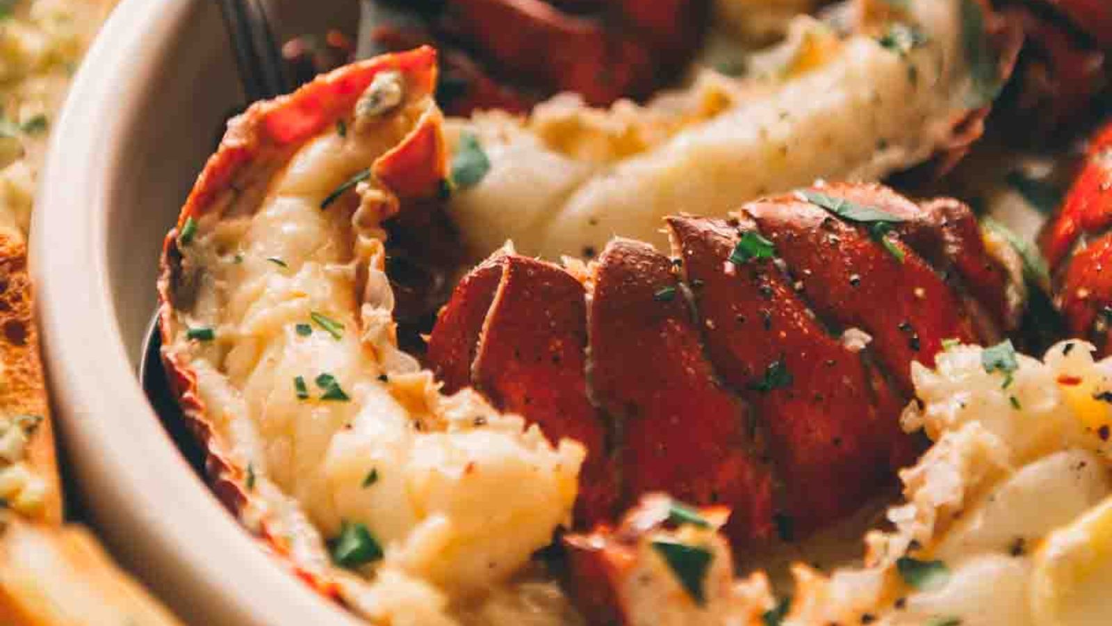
<question>How wide does the hand have to open to take the cooked lobster meat at pixel 733,350? Use centimetres.</question>
<answer>4.9 cm, roughly.</answer>
<question>Longest side of the chopped parsley garnish at pixel 861,218 — how long? Use centimetres.</question>
<answer>About 1.9 cm.</answer>
<question>Tell me how far it is between the chopped parsley garnish at pixel 861,218 and the cooked lobster meat at pixel 733,350. Use centimetres.</question>
<answer>My estimate is 3.3 cm.</answer>
